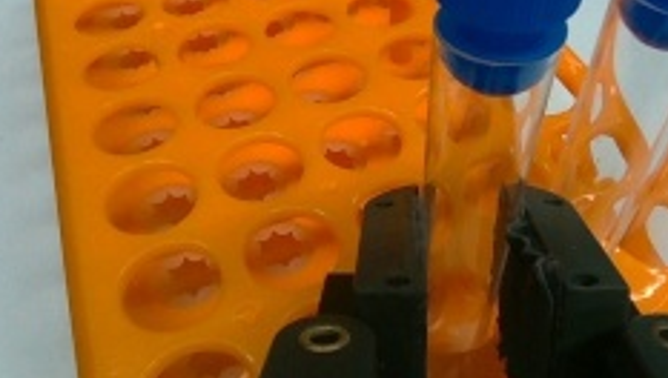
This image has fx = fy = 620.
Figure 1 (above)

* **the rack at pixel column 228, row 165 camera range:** 13.7 cm
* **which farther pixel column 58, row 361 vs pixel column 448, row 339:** pixel column 58, row 361
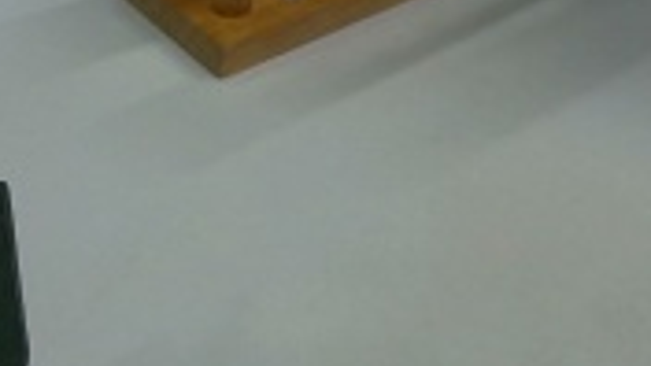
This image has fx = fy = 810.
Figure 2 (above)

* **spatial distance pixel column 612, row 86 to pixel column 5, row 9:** 23.3 cm
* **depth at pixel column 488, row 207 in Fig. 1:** 7.2 cm
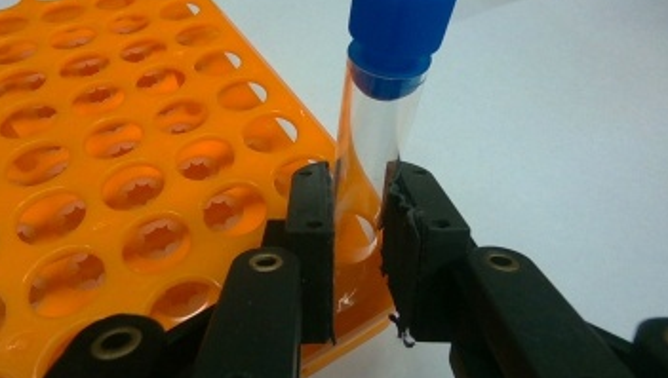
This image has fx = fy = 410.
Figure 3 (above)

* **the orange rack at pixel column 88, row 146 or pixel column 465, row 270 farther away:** the orange rack at pixel column 88, row 146
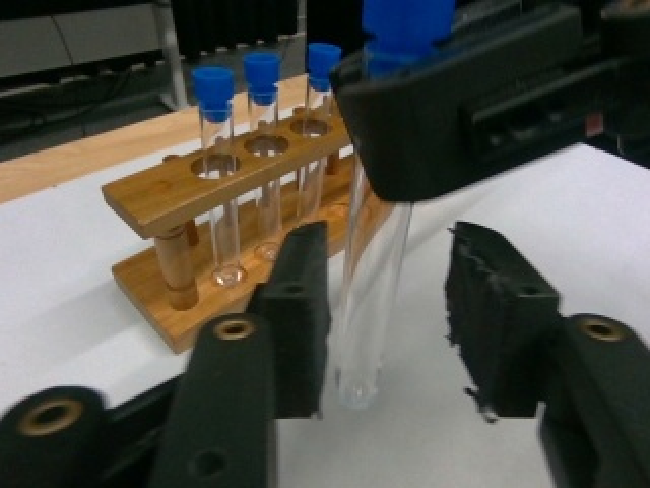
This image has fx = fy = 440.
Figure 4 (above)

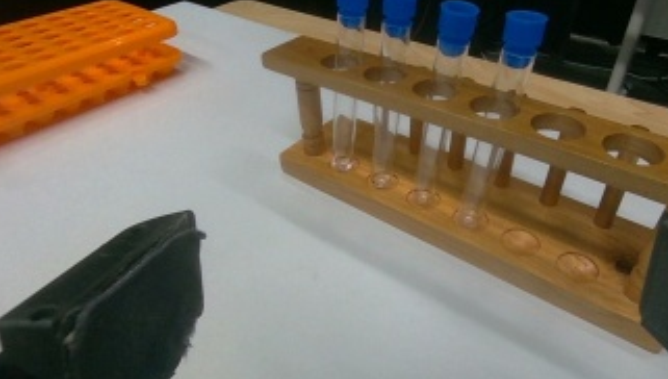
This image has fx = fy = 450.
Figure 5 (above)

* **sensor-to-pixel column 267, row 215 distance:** 28.6 cm
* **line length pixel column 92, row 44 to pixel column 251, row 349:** 31.1 cm
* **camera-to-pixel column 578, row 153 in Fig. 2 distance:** 27.7 cm
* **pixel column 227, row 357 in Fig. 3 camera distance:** 5.1 cm
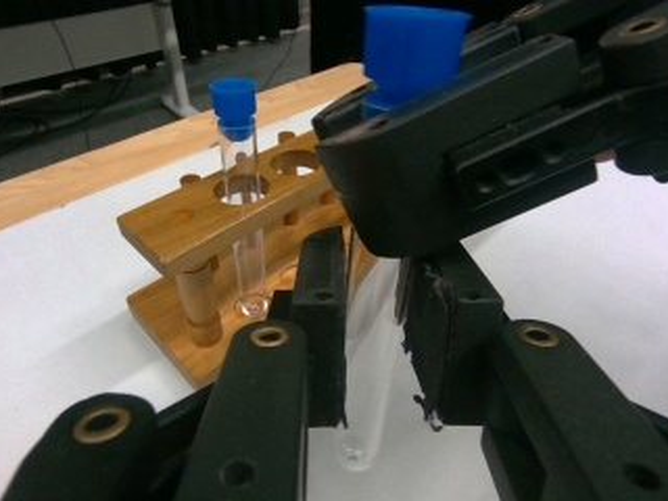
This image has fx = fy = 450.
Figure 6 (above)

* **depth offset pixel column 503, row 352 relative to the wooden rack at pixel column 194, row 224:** -9.9 cm
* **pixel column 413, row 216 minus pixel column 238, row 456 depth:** 2.8 cm
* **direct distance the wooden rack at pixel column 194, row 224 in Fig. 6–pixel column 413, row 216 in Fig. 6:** 11.2 cm
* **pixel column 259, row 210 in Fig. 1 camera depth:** 12.7 cm
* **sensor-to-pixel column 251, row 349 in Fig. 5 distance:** 21.3 cm
